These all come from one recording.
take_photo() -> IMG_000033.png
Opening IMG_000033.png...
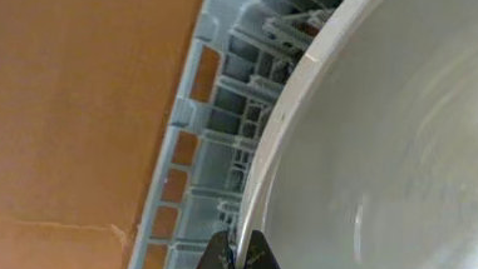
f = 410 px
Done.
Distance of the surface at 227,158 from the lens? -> 0.454 m.
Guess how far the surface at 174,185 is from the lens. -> 0.433 m.
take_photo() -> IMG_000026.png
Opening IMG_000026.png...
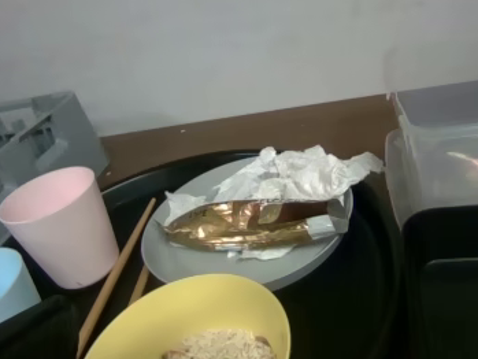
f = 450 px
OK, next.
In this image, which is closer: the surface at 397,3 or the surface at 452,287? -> The surface at 452,287.
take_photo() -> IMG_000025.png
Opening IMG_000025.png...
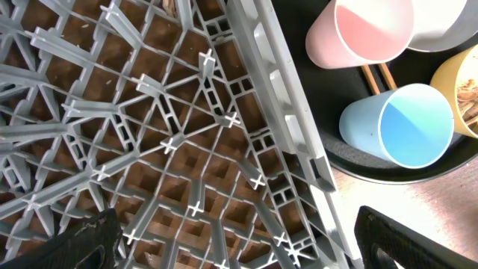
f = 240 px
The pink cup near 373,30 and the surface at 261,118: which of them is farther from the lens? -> The surface at 261,118.
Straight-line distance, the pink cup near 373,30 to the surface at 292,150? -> 0.137 m.
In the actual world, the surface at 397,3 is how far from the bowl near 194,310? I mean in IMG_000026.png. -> 0.439 m.
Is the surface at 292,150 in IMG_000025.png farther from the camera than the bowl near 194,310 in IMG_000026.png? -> No.
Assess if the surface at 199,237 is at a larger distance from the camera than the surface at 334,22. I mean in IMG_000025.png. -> Yes.
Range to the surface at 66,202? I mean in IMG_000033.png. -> 0.586 m.
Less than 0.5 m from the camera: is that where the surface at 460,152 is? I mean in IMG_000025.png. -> Yes.
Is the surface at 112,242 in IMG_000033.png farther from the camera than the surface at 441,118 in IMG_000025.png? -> Yes.
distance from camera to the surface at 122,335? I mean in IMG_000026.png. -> 0.286 m.
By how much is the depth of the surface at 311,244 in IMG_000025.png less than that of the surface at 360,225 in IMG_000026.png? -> 0.084 m.
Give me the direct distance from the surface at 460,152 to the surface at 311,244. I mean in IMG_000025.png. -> 0.236 m.
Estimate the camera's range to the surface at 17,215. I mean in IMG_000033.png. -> 0.549 m.
